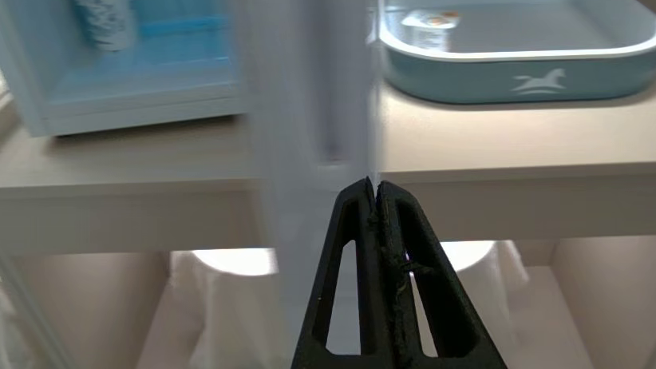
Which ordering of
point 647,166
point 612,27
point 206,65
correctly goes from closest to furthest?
point 647,166
point 206,65
point 612,27

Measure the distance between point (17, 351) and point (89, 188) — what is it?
1.550ft

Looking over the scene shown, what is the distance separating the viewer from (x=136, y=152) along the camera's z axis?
1.850ft

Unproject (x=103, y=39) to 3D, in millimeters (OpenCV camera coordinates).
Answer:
(-274, -175, 651)

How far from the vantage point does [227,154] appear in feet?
1.81

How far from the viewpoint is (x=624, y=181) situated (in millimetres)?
514

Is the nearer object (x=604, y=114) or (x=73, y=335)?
(x=604, y=114)

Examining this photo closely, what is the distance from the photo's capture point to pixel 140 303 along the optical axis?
3.136 ft

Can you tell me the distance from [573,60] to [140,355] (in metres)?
0.84

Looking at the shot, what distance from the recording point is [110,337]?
2.729 ft

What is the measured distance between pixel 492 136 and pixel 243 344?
506 millimetres

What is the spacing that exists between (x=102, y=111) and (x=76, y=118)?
30mm

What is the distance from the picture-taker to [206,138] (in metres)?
0.58

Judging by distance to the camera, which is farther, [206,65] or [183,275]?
[183,275]

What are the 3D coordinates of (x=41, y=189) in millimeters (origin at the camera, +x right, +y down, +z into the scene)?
(-290, 6, 530)

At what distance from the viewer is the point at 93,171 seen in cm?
54.1

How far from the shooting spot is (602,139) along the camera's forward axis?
21.16 inches
